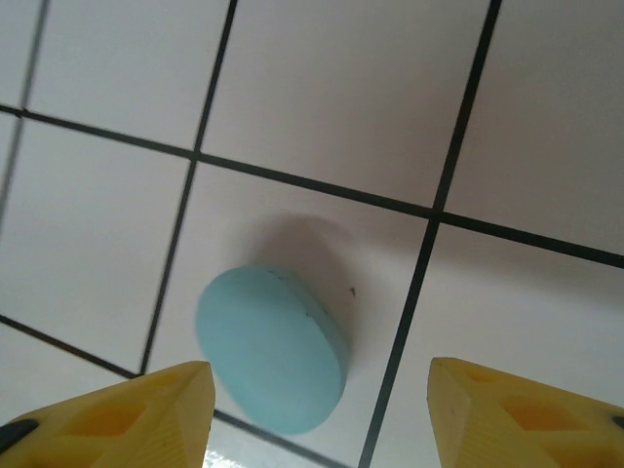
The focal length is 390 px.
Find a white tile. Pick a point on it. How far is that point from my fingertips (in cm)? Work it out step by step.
Where the fingertips would meet: at (320, 380), depth ≈ 9.3 cm
White tile: at (338, 93), depth ≈ 14.6 cm
Forward = object depth - fingertip depth = 14.6 - 9.3 = 5.3 cm
Right of the fingertips ≈ 0.8 cm
Down from the fingertips ≈ -8.9 cm
Straight-line distance = √(forward² + right² + down²) = √(5.3² + 0.8² + (-8.9)²) = 10.4 cm
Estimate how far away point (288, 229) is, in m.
0.150
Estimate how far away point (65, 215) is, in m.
0.179
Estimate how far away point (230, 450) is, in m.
0.155
